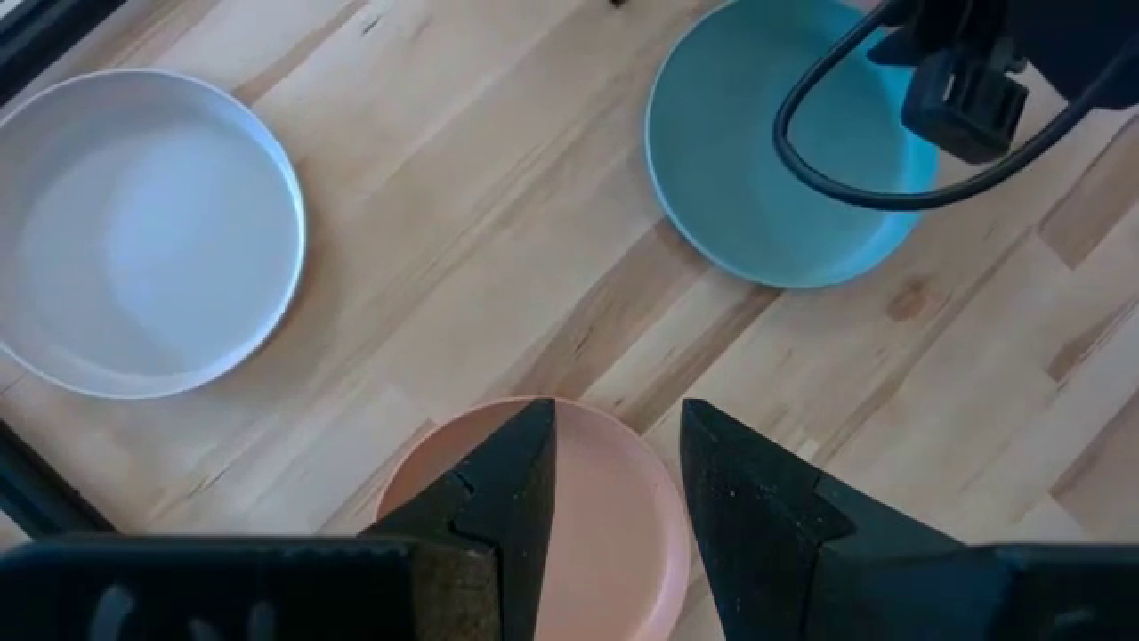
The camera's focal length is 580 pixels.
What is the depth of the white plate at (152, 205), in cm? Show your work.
True size ≈ 18.4 cm
Opposite edges: (152, 72), (152, 396)
Size in pixels = 396 - 72 = 324 px
Distance = focal length × true size / size in pixels = 580 × 18.4 / 324 = 32.9 cm
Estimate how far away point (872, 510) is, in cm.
6.5
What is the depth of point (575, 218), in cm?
36.1
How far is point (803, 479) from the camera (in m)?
0.073
